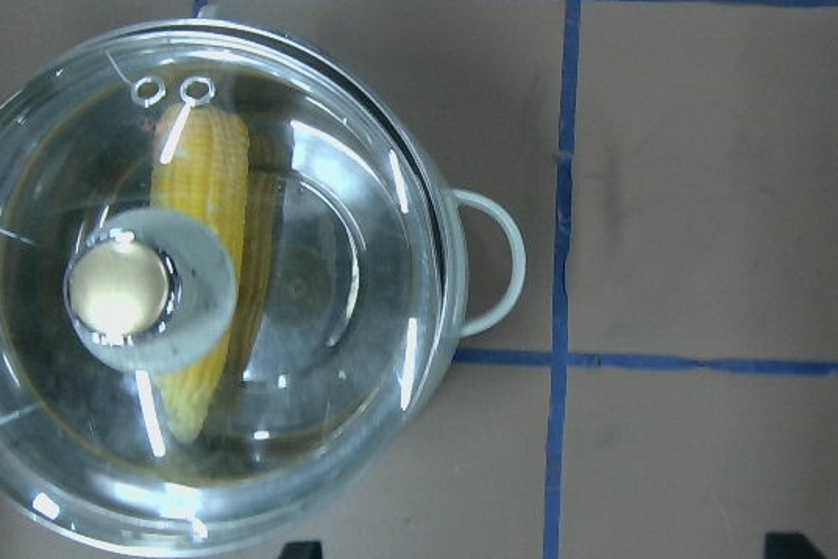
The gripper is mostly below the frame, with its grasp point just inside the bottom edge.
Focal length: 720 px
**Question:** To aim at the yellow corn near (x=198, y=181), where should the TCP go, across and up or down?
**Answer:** Left: 161 mm / up: 94 mm.

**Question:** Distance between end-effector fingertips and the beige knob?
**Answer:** 200 mm.

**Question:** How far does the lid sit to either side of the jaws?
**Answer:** Left: 125 mm.

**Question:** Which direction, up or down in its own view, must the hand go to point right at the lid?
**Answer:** Up.

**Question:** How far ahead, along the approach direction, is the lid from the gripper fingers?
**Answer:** 143 mm.

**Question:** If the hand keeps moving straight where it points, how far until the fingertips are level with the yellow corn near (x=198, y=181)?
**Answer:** 222 mm.

